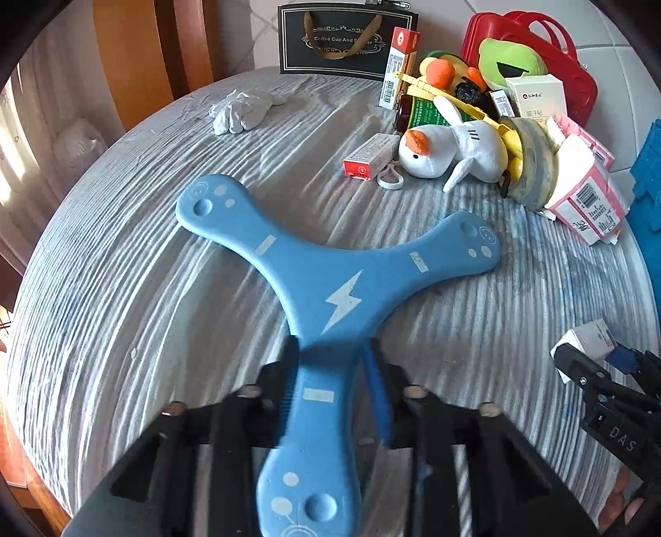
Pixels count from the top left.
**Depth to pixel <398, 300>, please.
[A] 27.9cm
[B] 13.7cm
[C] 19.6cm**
B

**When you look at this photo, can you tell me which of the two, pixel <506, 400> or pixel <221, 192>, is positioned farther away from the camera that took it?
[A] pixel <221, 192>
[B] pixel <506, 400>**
A

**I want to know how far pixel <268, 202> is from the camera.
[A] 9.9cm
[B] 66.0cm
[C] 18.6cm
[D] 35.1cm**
C

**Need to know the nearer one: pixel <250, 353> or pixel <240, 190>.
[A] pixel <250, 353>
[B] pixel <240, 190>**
A

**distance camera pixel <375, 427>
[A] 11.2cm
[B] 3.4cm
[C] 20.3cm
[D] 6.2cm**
A

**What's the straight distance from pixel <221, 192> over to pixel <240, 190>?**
1.4cm.

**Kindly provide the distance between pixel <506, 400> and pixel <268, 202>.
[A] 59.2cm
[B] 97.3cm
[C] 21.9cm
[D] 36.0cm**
C

